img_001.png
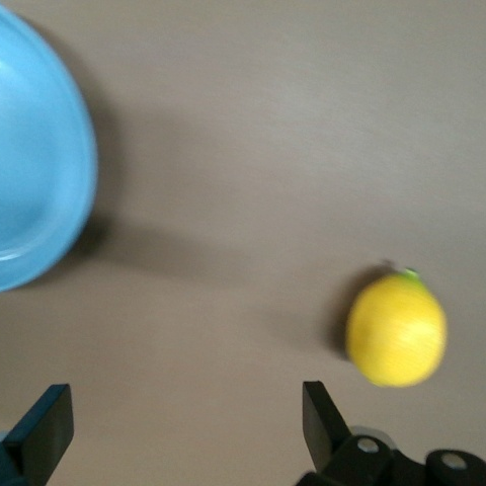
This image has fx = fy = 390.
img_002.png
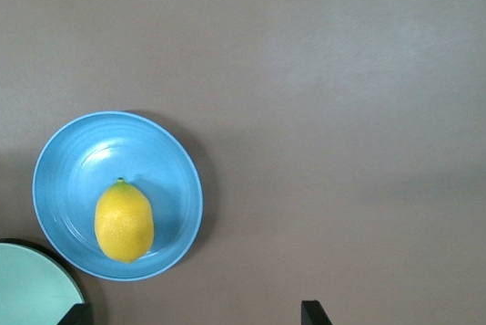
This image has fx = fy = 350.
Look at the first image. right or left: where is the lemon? right
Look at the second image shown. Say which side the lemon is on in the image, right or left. left
